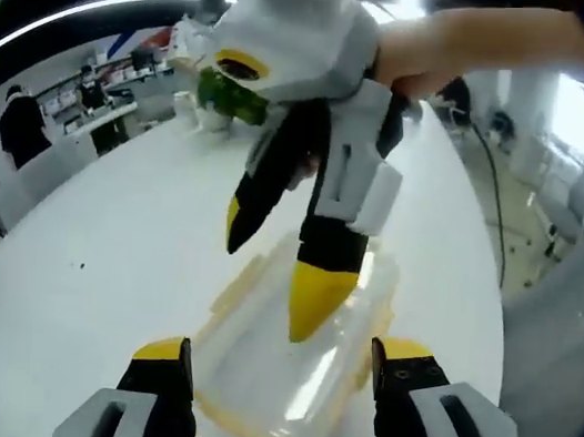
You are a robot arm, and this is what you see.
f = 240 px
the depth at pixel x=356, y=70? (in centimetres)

8.4 cm.

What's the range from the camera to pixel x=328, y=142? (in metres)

0.107 m.

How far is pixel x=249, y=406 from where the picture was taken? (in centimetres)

15.0 cm.

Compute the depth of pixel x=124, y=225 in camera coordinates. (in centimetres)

33.9 cm.

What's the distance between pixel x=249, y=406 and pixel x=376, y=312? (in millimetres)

156 mm.

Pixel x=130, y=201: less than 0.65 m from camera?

Yes.

